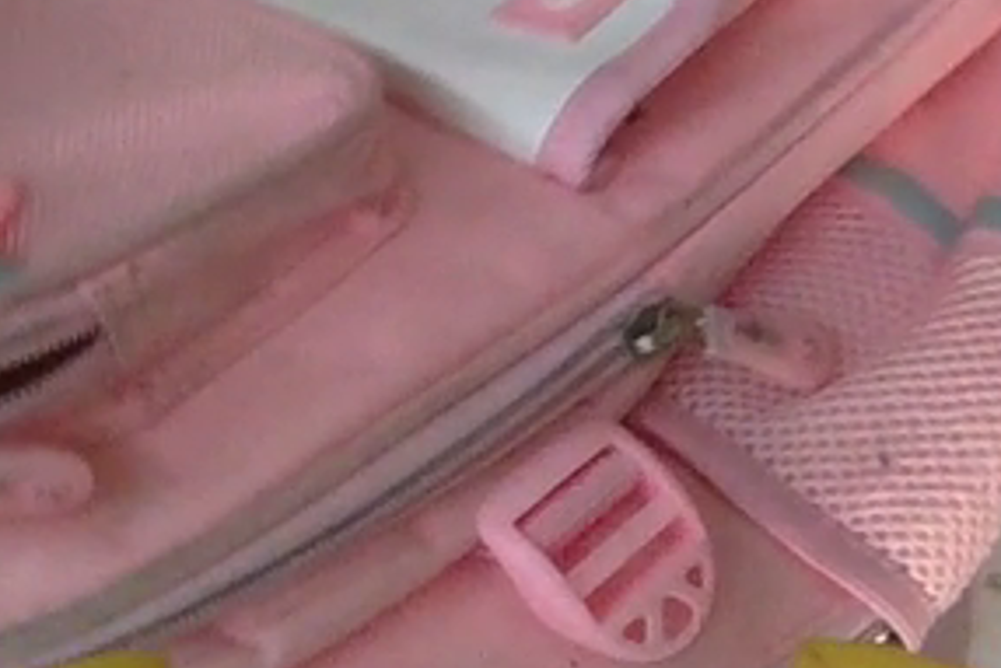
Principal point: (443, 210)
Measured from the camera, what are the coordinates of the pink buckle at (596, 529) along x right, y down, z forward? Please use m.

(0.026, 0.054, 0.234)

